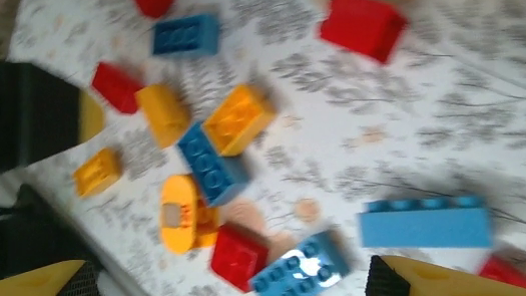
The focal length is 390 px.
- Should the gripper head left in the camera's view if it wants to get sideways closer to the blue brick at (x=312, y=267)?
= no
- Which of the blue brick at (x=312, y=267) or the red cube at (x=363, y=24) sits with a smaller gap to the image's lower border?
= the blue brick
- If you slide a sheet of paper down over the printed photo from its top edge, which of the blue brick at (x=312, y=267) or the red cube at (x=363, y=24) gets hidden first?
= the red cube
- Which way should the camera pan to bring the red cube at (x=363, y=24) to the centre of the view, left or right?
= right
